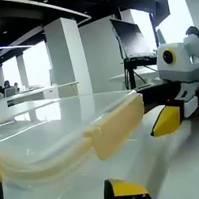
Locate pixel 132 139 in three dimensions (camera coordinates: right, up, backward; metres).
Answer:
(0.058, -0.064, -0.269)

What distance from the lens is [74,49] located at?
4.396 metres

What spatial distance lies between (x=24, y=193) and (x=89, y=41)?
5168 mm

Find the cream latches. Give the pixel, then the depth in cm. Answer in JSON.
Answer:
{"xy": [114, 126], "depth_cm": 13.0}

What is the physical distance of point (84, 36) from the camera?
16.407 ft

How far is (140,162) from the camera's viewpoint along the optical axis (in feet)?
0.651

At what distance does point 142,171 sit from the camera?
6.99 inches

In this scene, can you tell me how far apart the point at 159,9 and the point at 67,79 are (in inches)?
131.04

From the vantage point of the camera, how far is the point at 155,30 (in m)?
1.636

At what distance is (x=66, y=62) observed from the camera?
170.47 inches

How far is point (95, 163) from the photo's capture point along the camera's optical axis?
8.37 inches

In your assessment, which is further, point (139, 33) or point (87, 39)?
point (87, 39)

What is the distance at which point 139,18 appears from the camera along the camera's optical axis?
4.148m

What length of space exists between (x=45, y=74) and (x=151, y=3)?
465.2 centimetres

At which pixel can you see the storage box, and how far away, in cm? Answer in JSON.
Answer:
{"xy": [56, 152], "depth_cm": 8.7}

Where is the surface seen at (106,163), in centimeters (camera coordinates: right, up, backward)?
(1.2, -8.3, -21.0)

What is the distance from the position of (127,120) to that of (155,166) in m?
0.079

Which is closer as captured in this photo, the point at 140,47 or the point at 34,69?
the point at 140,47

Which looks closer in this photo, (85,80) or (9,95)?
(9,95)
